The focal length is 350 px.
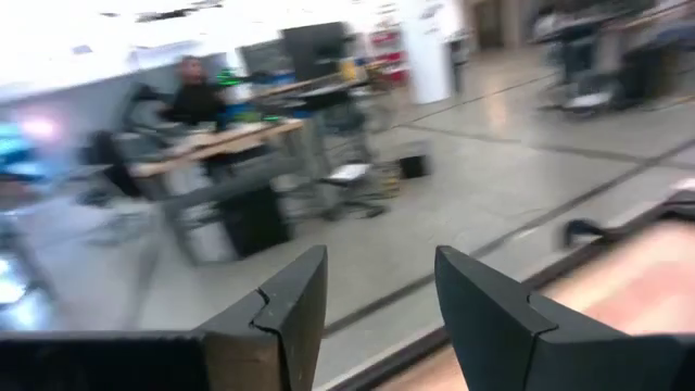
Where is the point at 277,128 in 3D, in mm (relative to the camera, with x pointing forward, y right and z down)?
(2771, -576, -549)

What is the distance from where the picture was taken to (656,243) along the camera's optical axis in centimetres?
52.1

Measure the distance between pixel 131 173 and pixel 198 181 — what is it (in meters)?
0.900

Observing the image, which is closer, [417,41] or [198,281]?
[198,281]

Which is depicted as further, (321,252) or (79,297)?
(79,297)

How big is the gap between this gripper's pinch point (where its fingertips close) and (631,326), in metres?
0.457

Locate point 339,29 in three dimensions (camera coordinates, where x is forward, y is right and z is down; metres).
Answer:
(3.080, -0.099, -1.481)

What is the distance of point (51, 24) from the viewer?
12.824 feet

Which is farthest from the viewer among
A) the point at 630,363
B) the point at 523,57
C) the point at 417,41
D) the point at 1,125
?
the point at 523,57

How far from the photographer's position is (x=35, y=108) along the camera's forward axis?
156.50 inches

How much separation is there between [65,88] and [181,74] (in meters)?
2.159

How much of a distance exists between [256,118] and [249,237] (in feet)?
3.467

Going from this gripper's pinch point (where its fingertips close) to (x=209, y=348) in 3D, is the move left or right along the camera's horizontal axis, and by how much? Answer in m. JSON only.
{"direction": "left", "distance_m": 0.024}

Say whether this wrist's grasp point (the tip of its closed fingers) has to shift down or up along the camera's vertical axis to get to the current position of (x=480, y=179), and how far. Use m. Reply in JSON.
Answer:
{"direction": "up", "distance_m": 0.179}

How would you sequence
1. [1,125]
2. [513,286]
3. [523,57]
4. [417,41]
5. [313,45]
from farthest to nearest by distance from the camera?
1. [523,57]
2. [417,41]
3. [1,125]
4. [313,45]
5. [513,286]

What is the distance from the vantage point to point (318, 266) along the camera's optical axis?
8.9 cm

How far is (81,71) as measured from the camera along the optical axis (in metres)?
4.141

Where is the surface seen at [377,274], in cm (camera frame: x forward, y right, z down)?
(215.7, 16.4, 46.5)

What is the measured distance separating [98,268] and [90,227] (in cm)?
148.2

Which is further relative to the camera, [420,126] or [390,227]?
[420,126]

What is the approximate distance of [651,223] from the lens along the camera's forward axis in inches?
22.30

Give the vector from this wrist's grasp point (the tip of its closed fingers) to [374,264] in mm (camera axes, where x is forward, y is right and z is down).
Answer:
(2155, 141, 406)

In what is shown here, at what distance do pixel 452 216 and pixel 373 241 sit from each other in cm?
61.4

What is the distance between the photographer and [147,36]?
140.07 inches

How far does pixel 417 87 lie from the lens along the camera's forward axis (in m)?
5.901

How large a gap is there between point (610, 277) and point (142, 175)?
8.971 ft

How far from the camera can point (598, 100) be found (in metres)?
3.654
